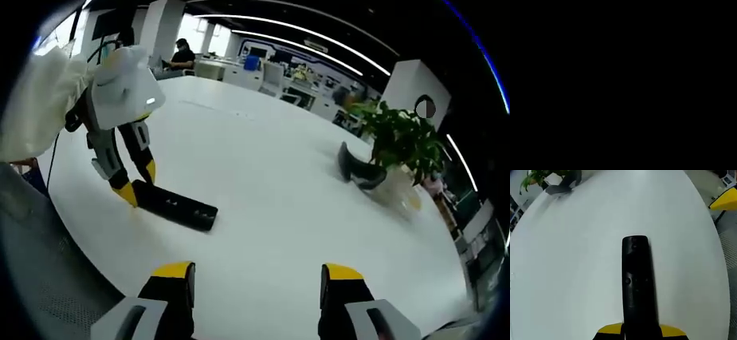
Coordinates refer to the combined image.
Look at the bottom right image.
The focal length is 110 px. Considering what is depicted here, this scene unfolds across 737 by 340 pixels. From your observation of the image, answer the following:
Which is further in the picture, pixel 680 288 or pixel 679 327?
pixel 680 288

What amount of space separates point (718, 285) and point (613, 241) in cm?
18.0

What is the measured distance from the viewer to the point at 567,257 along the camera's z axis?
18.3cm

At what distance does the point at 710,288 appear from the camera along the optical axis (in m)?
0.109

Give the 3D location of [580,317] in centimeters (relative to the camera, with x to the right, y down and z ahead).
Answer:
(-6.6, 8.6, 12.9)

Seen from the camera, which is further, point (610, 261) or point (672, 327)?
point (610, 261)

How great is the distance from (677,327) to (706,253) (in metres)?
0.121

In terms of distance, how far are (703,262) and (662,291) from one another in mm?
78

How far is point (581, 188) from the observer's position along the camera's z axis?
0.335 metres

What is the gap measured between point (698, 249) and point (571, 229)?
24.8cm

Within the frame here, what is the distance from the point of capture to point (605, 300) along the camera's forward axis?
0.134 meters

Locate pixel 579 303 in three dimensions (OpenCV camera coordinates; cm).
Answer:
(-6.8, 6.8, 13.9)

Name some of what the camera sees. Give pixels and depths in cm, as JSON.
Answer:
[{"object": "remote", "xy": [637, 292], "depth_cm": 11.1}, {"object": "white table", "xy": [566, 272], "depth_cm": 16.9}]

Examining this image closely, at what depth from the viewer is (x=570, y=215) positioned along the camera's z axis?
24.8cm

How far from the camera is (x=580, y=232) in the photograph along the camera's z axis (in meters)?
0.204

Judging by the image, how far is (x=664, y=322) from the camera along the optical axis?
0.346 feet

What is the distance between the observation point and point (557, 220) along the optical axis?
25.6cm

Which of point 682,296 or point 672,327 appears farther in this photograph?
point 682,296
